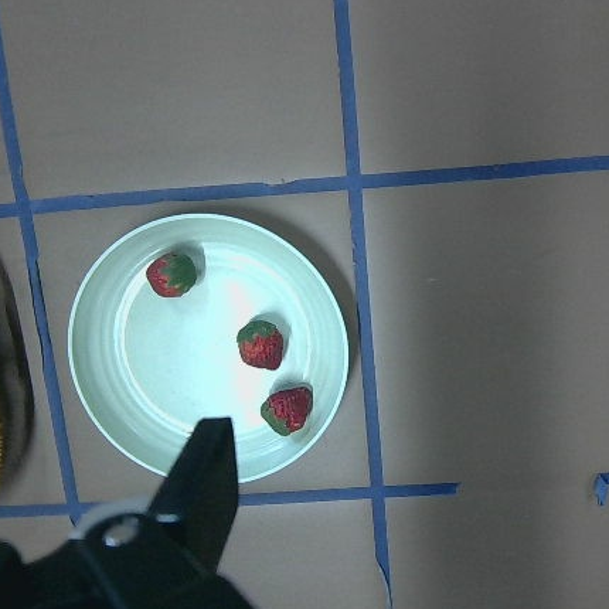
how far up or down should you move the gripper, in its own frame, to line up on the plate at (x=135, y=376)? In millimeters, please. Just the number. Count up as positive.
-101
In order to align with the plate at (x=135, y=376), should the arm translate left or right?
left
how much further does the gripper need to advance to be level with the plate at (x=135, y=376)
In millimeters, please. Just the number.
306
